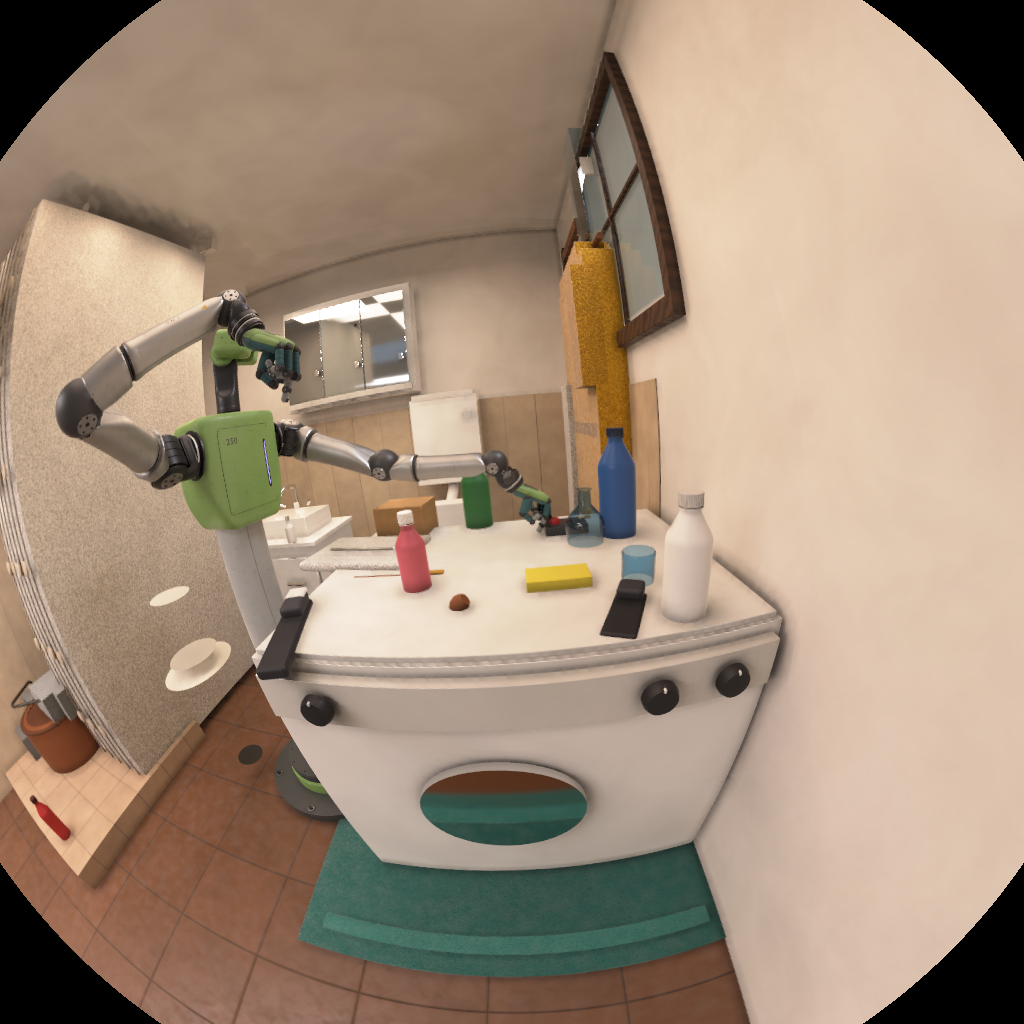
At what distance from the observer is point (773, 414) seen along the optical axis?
0.512 metres

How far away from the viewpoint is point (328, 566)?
91.6 cm

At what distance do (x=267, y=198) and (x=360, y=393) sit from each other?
56.27 inches

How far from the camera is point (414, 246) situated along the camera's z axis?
2175 millimetres

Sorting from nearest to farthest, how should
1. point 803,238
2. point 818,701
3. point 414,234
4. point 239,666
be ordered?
point 803,238, point 818,701, point 239,666, point 414,234

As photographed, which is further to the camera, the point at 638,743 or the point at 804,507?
the point at 638,743

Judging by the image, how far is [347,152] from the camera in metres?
1.020

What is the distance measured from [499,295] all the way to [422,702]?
2518 mm

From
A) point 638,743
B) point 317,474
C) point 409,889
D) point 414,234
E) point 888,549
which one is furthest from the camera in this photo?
point 317,474

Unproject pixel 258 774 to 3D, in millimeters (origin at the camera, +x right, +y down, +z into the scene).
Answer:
(-1047, 1084, 1021)

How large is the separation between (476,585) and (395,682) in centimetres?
29.5

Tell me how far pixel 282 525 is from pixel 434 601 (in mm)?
1558

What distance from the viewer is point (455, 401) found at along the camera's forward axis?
2286 millimetres

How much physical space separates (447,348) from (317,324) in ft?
3.156

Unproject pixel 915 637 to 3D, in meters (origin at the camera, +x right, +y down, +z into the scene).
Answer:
(0.463, 0.144, 0.229)

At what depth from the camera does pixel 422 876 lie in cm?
70.7

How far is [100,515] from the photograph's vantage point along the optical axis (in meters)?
0.826

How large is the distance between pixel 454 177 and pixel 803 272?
6.354 feet

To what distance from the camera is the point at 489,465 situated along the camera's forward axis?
967mm

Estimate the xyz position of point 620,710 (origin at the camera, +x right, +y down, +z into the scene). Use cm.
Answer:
(17.1, 31.2, 51.5)

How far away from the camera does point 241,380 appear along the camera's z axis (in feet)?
7.859
